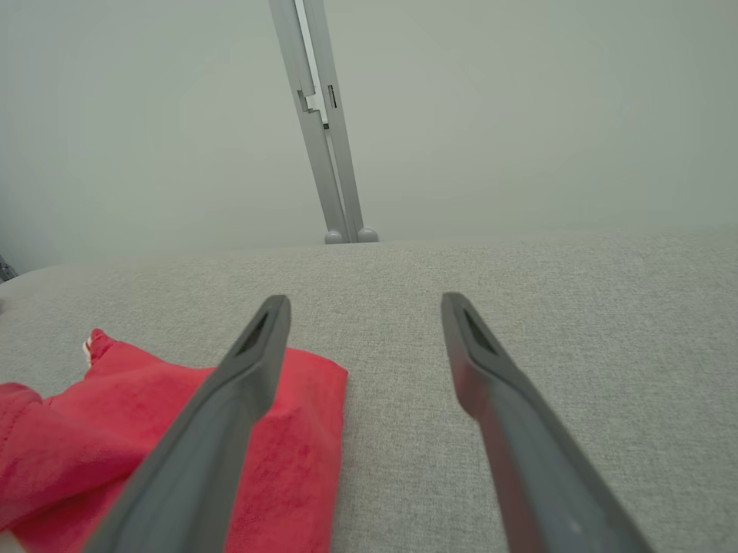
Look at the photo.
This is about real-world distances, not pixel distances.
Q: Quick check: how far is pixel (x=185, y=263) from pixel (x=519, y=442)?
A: approximately 464 mm
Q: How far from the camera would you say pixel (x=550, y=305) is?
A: approximately 288 mm
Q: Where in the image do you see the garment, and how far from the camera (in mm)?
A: (x=91, y=430), 160 mm
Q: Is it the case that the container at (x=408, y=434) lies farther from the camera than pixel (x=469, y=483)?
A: no container in this image
